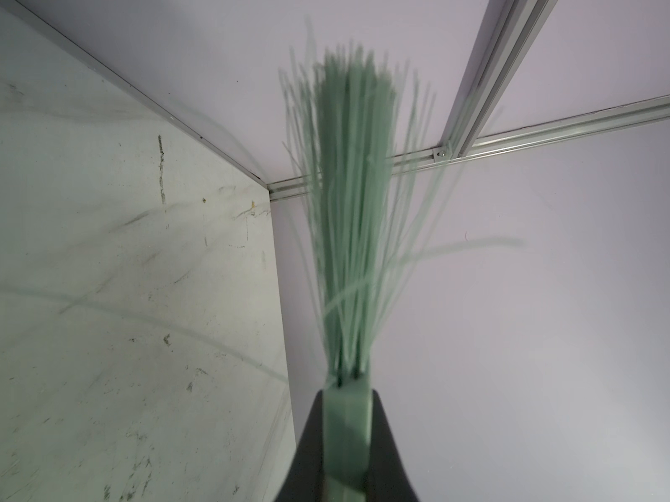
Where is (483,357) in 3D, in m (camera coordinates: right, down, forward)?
(0.290, 0.194, 0.539)

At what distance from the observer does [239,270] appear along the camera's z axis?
42.8 centimetres

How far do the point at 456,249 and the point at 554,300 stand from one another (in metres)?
0.200

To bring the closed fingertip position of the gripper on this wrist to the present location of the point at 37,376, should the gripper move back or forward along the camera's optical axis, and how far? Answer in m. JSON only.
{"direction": "forward", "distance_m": 0.089}

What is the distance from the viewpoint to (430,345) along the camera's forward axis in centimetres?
56.2

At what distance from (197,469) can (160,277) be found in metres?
0.185

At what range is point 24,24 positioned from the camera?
0.667ft

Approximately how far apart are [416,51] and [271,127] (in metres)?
0.222

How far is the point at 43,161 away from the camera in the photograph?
0.665 feet

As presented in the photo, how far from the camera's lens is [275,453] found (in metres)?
0.451

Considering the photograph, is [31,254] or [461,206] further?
[461,206]

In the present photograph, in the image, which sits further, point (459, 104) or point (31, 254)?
point (459, 104)

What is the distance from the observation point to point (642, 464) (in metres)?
0.472

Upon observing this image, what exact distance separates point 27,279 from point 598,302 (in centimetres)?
76.0

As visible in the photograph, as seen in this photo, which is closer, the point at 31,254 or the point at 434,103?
the point at 31,254

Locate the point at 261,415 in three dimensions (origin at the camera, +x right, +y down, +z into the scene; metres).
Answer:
(-0.109, 0.227, 0.426)

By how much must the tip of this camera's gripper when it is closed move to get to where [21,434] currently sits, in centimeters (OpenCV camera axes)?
(-18.3, 4.9, 7.8)

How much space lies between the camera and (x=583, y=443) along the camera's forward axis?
1.618 feet

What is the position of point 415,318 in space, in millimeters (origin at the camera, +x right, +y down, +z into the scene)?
(165, 129, 572)

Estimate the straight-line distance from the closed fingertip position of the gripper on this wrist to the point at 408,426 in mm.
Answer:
558

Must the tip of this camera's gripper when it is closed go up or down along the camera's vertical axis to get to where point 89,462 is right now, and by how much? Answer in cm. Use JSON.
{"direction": "down", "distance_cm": 8.6}

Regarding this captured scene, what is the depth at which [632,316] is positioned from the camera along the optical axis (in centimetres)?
49.3

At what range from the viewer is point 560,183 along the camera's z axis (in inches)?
21.07

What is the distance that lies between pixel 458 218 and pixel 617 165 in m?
0.309

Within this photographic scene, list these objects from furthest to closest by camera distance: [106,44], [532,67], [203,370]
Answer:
[532,67]
[203,370]
[106,44]

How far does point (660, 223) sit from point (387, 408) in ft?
2.005

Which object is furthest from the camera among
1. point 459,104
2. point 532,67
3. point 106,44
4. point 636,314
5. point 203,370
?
point 636,314
